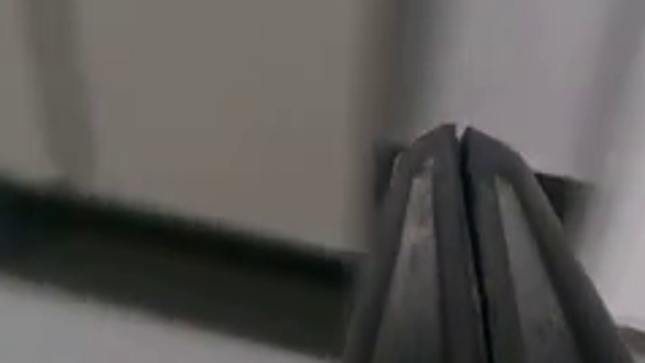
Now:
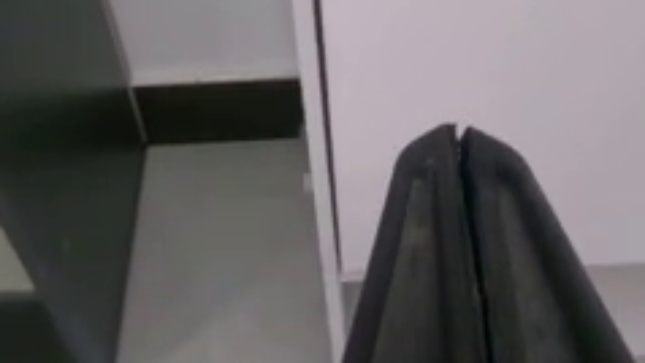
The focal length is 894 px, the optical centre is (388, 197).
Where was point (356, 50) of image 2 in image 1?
out of view
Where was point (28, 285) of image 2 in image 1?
[358, 247]
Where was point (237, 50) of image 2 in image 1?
[533, 139]
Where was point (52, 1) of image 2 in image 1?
[433, 53]
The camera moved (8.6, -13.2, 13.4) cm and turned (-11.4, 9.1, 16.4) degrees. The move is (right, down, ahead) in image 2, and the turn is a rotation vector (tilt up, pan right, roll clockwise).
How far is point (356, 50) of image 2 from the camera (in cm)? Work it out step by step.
Match in image 1: out of view, so can't triangulate
Depth by eye ≈ 42.9 cm
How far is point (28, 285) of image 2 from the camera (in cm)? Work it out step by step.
Match in image 1: (358, 247)
Lens distortion: small
Corrected for the turn = (358, 247) rotated by (11.4, -9.1, -16.4) degrees = (205, 97)
Disparity in y = 97 − 285 = -188 px
Pixels from centre = 97 − 197 = -100 px
Depth = (focal length × move down − pixels from centre × move ahead) ÷ disparity = (894 × (-13.2) − (-100) × 13.4) ÷ (-188) = (-11800.8 − (-1340)) ÷ (-188) = -10460.8 ÷ (-188) = 55.6 cm
